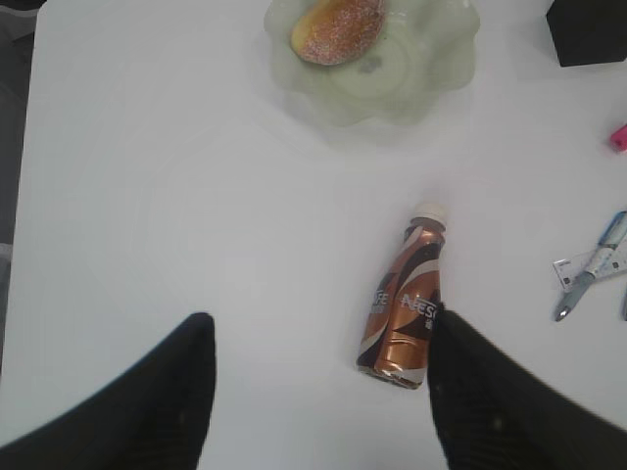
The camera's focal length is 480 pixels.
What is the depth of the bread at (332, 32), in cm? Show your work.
Physical span: about 9.3 cm
Edges: (292, 32), (379, 32)
Span in the image = 379 - 292 = 87 px
Distance from the camera = focal length * physical span / span in the image = 480 * 9.3 / 87 = 51.3 cm
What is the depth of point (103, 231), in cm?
48.8
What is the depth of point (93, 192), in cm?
50.2
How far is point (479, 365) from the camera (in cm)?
9.1
